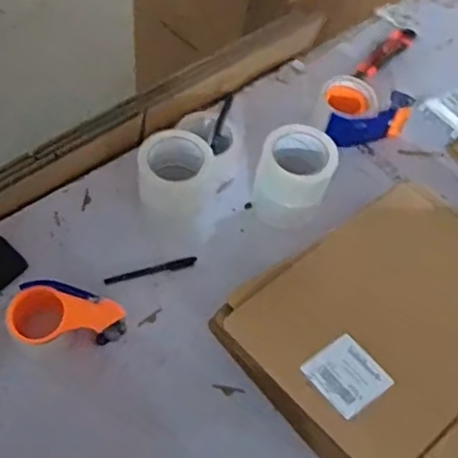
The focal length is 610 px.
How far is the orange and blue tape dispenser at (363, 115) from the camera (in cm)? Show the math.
Opposite edges: (313, 112), (411, 112)
Actual size across the line of sight ≈ 16.1 cm
Size in pixels = 411 - 313 = 98 px
Distance = focal length × actual size / size in pixels = 610 × 16.1 / 98 = 100.2 cm
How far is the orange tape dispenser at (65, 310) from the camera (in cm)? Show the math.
Opposite edges: (5, 313), (125, 315)
Actual size across the line of sight ≈ 16.1 cm
Size in pixels = √((125 - 5)² + (315 - 313)²) = 120 px
Distance = focal length × actual size / size in pixels = 610 × 16.1 / 120 = 81.8 cm
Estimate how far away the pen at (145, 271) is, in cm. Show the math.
Opposite edges: (103, 283), (197, 260)
Actual size across the line of sight ≈ 14.2 cm
Size in pixels = √((197 - 103)² + (283 - 260)²) = 97 px
Distance = focal length × actual size / size in pixels = 610 × 14.2 / 97 = 89.3 cm
